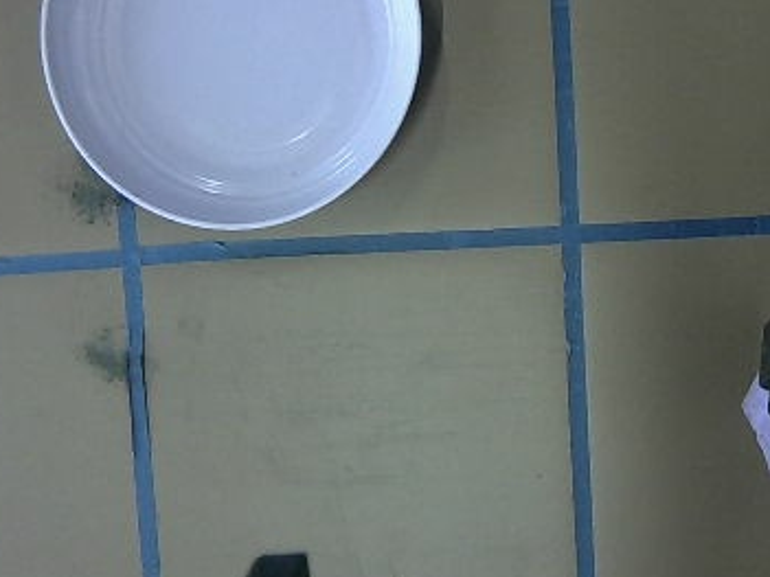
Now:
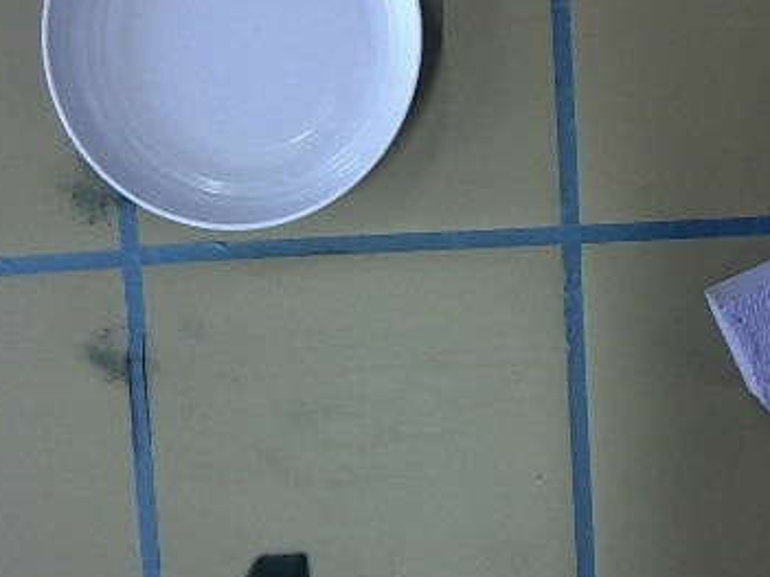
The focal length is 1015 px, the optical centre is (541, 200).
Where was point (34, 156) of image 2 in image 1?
[33, 156]
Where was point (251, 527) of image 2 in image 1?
[250, 527]
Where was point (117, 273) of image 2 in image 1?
[116, 273]
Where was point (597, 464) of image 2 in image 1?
[597, 464]
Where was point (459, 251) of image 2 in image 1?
[459, 251]
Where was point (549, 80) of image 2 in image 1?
[549, 79]
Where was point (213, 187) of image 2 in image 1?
[213, 187]
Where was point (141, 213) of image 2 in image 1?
[140, 213]
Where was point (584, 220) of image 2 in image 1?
[584, 220]
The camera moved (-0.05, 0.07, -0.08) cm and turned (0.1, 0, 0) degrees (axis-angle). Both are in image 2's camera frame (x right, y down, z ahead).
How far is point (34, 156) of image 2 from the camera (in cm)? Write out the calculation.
Same point in image 1: (33, 156)
Lens distortion: small
Without the rotation = (33, 156) rotated by (-0.1, 0, 0) degrees = (33, 158)
Shift in y = 158 - 156 = 2 px, too small to triangulate
Depth by eye ≈ 55.4 cm
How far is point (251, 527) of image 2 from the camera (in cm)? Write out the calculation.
Same point in image 1: (250, 527)
Lens distortion: small
Without the rotation = (250, 527) rotated by (-0.1, 0, 0) degrees = (250, 529)
Shift in y = 529 - 527 = 2 px, too small to triangulate
Depth by eye ≈ 55.7 cm
